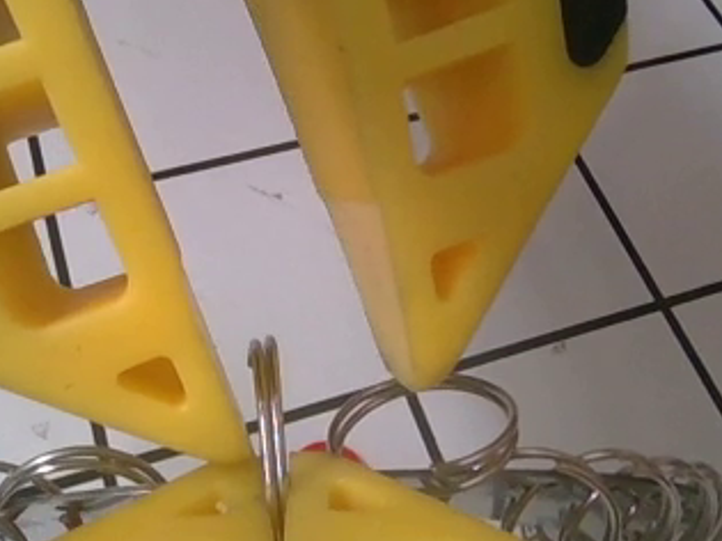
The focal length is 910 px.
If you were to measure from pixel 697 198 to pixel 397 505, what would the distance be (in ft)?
1.023

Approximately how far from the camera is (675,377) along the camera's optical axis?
1.068 ft

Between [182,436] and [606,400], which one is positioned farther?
[606,400]

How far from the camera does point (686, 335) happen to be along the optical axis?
33.3 centimetres

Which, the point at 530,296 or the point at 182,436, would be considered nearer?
the point at 182,436

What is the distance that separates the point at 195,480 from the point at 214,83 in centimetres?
28.5

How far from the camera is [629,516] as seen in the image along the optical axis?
0.277m

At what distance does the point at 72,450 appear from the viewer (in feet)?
0.856

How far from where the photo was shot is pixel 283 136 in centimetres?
34.5

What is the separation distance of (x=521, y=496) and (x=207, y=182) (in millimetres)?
151

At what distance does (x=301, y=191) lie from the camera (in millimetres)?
335

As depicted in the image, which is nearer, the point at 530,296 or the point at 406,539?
the point at 406,539

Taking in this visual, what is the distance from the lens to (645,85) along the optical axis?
1.260 feet

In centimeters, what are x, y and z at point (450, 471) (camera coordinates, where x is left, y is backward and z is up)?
(-2.6, -28.4, -6.0)

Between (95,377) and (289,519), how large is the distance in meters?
0.021

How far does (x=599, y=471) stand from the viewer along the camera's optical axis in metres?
0.303

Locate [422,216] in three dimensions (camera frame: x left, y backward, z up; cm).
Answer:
(-0.6, -8.4, 0.5)
